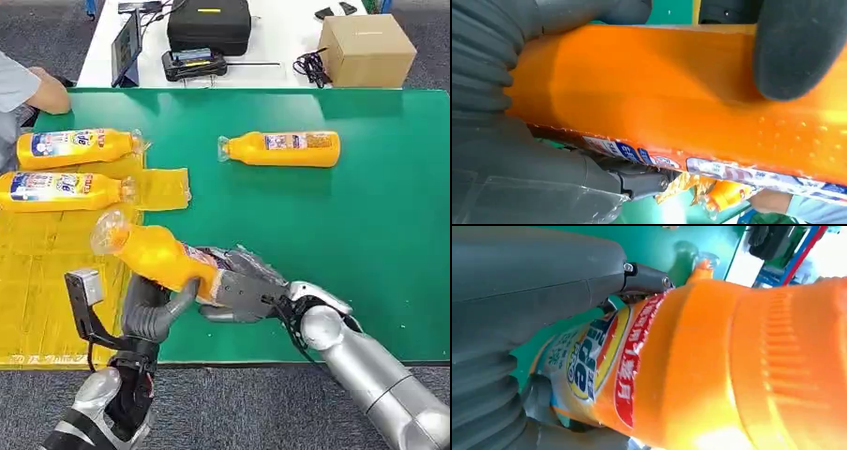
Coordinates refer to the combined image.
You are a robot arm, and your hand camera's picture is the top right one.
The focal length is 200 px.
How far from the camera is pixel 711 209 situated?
1.624 feet

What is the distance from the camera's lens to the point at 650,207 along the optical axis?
1.515ft

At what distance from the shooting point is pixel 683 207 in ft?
1.73

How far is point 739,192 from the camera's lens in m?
0.48

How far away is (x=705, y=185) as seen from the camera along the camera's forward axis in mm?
504

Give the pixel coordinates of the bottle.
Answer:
[676, 93]

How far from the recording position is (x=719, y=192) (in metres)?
0.49
